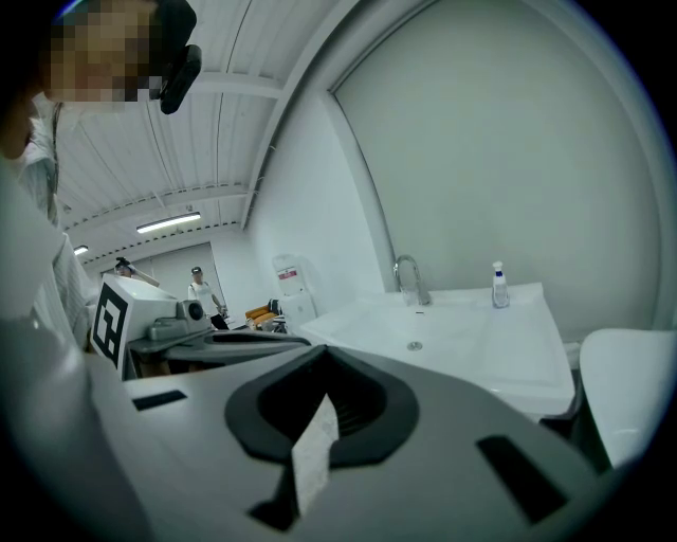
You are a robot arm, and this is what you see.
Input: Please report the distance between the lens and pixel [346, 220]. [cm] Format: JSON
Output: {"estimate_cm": 107}
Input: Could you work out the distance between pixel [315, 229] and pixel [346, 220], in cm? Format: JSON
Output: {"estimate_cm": 40}
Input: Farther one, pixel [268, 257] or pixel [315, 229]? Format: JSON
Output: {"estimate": "pixel [268, 257]"}
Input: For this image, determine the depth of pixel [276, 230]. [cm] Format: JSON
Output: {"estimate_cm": 214}
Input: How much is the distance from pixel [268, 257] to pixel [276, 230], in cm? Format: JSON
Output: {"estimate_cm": 85}
